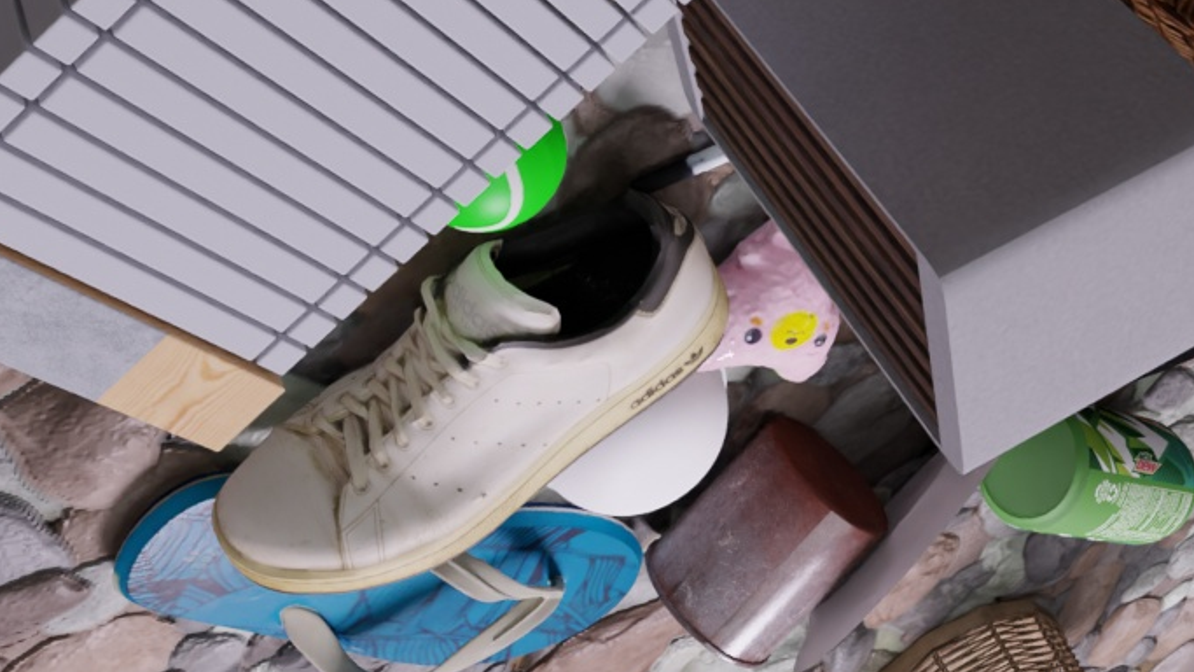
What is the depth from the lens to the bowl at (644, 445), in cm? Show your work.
Opposite edges: (560, 499), (726, 381)
True size across the line of sight: about 10.3 cm
Size in pixels = sqrt((726 - 560)^2 + (499 - 381)^2) = 204 px
Focal length: about 1600 px
Distance from the camera = focal length * true size / size in pixels = 1600 * 10.3 / 204 = 80.8 cm
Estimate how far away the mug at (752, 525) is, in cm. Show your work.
Opposite edges: (844, 455), (684, 628)
True size across the line of sight: about 13.1 cm
Size in pixels = sqrt((844 - 684)^2 + (628 - 455)^2) = 236 px
Distance from the camera = focal length * true size / size in pixels = 1600 * 13.1 / 236 = 88.8 cm
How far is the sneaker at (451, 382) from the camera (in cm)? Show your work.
Opposite edges: (243, 574), (692, 226)
True size across the line of sight: about 24.0 cm
Size in pixels = sqrt((692 - 243)^2 + (574 - 226)^2) = 568 px
Distance from the camera = focal length * true size / size in pixels = 1600 * 24.0 / 568 = 67.6 cm
